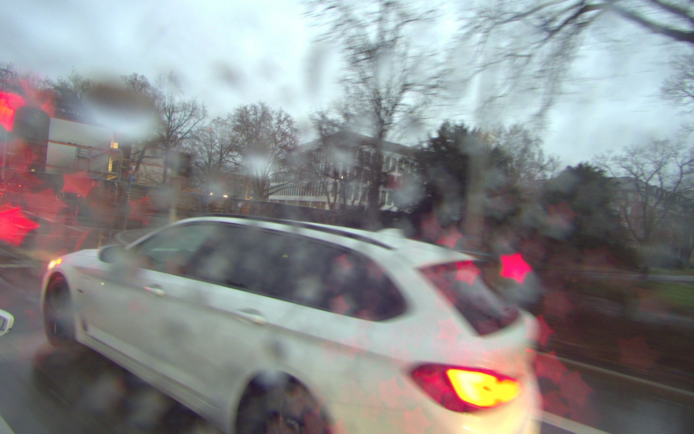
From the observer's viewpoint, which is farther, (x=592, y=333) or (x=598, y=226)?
(x=598, y=226)

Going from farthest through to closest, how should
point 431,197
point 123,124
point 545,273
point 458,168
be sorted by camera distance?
point 123,124 → point 431,197 → point 458,168 → point 545,273

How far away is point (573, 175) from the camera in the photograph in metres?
36.8

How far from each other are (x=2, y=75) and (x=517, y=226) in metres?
68.8

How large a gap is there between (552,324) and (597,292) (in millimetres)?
867

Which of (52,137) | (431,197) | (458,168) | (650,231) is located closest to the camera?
(458,168)

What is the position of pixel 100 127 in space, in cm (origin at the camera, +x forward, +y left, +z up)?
(4460, 3103, 1198)

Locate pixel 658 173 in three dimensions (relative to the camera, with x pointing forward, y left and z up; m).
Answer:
(54.21, -47.13, 7.87)

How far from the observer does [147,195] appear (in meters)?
32.0

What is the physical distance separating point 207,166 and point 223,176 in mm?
3586

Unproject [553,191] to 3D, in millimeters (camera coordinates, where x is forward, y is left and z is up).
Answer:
(36957, -21228, 3523)

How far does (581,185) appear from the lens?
119 feet

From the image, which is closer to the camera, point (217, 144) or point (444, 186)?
point (444, 186)

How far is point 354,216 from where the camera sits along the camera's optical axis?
24.3 meters

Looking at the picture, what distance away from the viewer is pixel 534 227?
2528 centimetres

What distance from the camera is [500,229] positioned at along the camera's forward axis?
76.1 ft

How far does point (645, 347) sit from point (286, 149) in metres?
59.2

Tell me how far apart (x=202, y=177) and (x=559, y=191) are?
61.2m

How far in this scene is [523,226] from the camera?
25.7 metres

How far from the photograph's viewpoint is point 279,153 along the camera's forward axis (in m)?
73.4

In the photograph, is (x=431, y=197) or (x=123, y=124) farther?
(x=123, y=124)

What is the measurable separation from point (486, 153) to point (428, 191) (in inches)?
786

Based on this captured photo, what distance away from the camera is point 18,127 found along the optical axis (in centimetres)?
5038
